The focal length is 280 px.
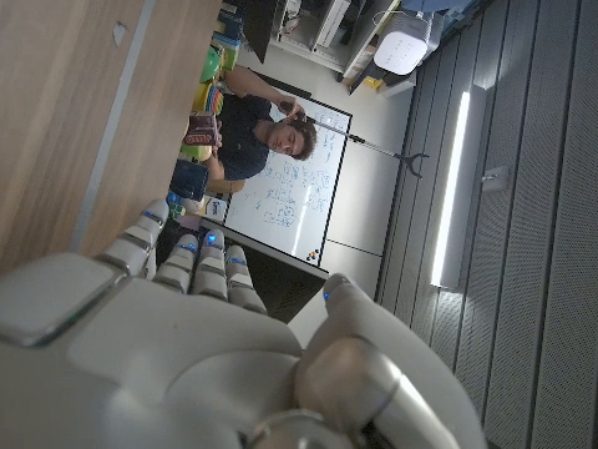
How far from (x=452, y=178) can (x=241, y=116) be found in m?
1.340

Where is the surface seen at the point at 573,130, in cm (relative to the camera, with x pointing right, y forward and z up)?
(122.2, 141.1, 38.9)

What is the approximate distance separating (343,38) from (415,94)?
78.1 centimetres

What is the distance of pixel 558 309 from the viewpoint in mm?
1284

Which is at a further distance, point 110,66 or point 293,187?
point 293,187

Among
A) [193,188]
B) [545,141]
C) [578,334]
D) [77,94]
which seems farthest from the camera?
[545,141]

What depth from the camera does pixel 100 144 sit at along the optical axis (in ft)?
0.709

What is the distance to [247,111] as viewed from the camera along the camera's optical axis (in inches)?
52.12

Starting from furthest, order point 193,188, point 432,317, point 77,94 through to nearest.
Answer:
point 432,317 → point 193,188 → point 77,94

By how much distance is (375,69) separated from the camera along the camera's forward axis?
2189 mm

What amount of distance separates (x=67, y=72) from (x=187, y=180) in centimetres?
48.1

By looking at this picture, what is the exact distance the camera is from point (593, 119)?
135.0 cm

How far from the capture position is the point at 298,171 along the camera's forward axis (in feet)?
6.749

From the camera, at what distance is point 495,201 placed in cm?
169.0

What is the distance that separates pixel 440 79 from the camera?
2.341 m

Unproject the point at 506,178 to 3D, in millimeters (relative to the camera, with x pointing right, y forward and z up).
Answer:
(1109, 1648, 225)

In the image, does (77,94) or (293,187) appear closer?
(77,94)

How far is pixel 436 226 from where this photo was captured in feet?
6.641

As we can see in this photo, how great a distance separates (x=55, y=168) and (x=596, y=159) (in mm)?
1803

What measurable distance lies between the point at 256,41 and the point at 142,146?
2.395ft

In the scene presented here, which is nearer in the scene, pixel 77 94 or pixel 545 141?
pixel 77 94

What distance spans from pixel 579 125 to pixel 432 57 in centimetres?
138.3

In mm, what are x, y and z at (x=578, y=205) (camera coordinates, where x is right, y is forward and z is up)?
(1171, 1322, 72)
